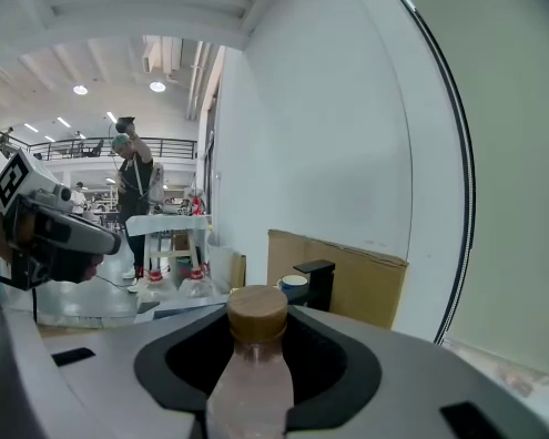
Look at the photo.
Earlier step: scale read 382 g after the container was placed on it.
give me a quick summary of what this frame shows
A wrist or gripper camera view of a bright white workshop, with a brown-topped, bottle-like object up close, a cardboard piece against a white wall, and a person standing in the background.

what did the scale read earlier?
382 g

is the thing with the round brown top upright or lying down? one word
Upright

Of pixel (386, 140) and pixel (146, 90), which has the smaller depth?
Pixel (386, 140)

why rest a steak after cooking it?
So it keeps its juices

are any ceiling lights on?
Yes, several are on

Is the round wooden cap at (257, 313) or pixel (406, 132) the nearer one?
The round wooden cap at (257, 313)

